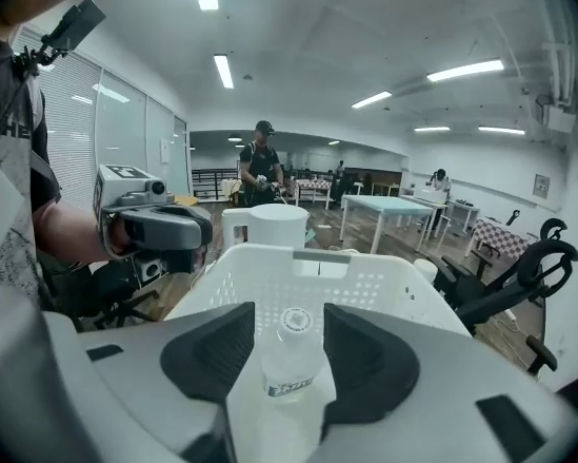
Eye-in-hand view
- How far off is point x=320, y=228 from whoever took this picture? No need to be exact.
- The depth of point x=320, y=228 is 309 centimeters.
- Looking at this photo, is point x=237, y=234 farther from the camera than point x=420, y=153?
- no
- How far away from the viewer does point x=346, y=155 sit? No need to be exact.
- The camera is separated from point x=346, y=155 by 508 centimeters.
